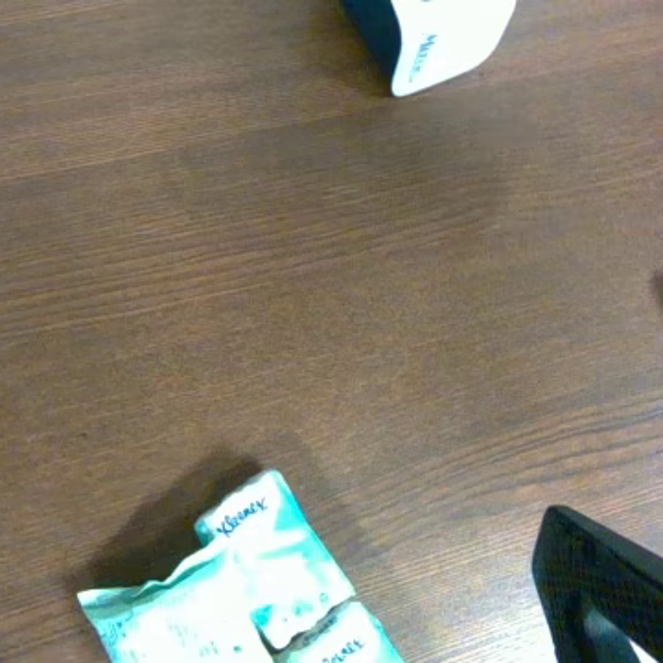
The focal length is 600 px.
how much up/down does the arm need to go, in the end effector's frame, to face the packet seen at (293, 577) straight on
In cm, please. Answer: 17.1 cm down in the tool frame.
Align with the packet seen at (293, 577): left or right? Answer: Right, no doubt.
Along the approach axis only, how far from the fingertips to the packet seen at (293, 577) in cm? Answer: It's 14.6 cm.
